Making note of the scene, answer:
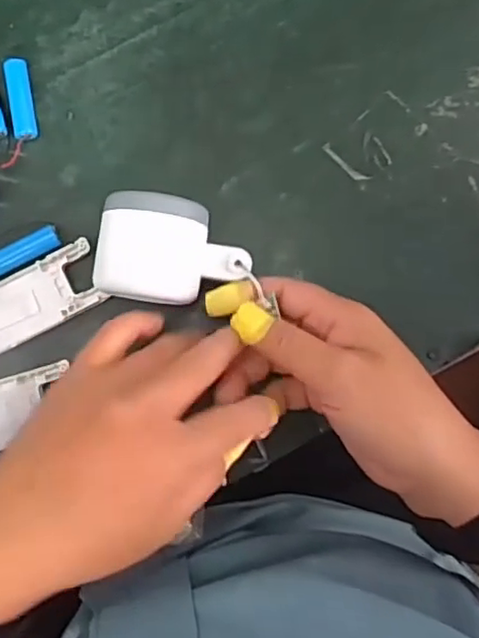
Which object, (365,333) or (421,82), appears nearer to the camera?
(365,333)

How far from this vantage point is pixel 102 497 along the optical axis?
259mm

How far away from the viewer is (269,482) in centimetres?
55.0

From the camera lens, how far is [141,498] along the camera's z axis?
26.7 cm

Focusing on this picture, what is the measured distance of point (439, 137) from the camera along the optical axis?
0.386 m

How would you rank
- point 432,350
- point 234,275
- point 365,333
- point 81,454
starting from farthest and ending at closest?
point 432,350 → point 234,275 → point 365,333 → point 81,454

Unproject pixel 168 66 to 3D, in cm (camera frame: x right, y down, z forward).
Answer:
(-4.5, -16.0, 37.9)

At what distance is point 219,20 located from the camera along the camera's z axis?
1.252 feet

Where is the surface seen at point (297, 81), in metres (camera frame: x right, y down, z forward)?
(0.036, -0.149, 0.384)

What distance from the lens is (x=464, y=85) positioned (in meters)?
0.389

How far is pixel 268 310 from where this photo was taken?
13.13 inches

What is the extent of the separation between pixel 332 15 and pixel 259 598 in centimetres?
34.2

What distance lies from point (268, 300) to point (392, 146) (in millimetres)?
133

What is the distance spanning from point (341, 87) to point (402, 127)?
0.146 ft

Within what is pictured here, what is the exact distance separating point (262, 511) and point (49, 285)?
9.64 inches

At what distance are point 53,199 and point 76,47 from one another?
100mm

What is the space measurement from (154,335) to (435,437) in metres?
0.140

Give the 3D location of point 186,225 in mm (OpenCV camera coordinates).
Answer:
(-30, -52, 344)

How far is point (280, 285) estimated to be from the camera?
1.105 feet

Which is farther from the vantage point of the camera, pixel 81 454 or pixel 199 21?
pixel 199 21

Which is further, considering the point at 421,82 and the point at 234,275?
the point at 421,82

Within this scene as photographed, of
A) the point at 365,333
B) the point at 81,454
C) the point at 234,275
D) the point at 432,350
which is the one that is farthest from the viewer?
the point at 432,350

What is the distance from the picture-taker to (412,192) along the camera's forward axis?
38.5 centimetres
